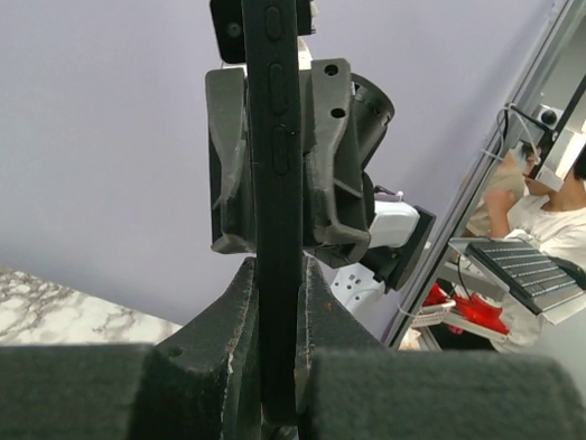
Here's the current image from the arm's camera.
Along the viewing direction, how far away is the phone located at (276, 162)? ~4.1 in
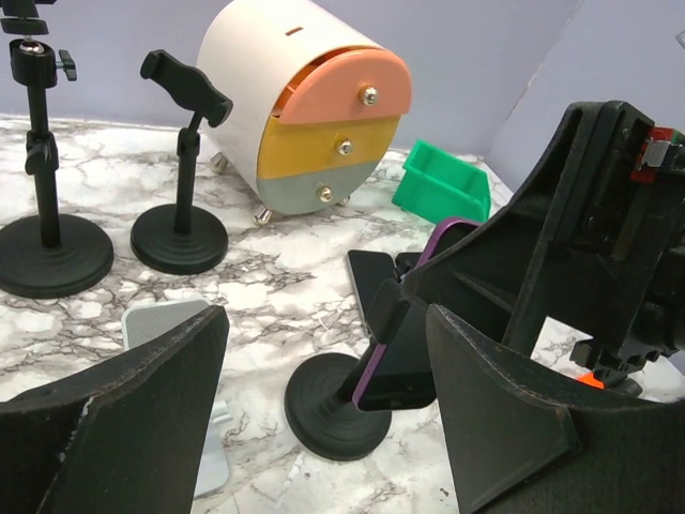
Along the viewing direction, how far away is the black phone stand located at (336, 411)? ~16.1 in
